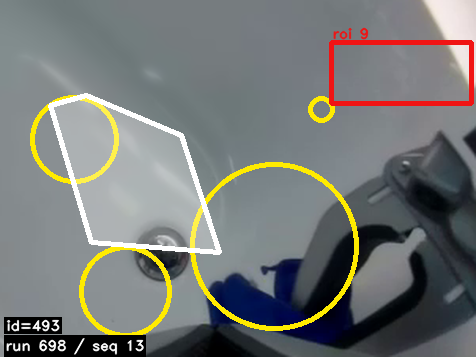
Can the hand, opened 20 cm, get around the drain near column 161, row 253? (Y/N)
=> Y.
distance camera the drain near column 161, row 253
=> It's 28.7 cm away.
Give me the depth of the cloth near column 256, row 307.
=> Roughly 14.5 cm from the viewpoint.
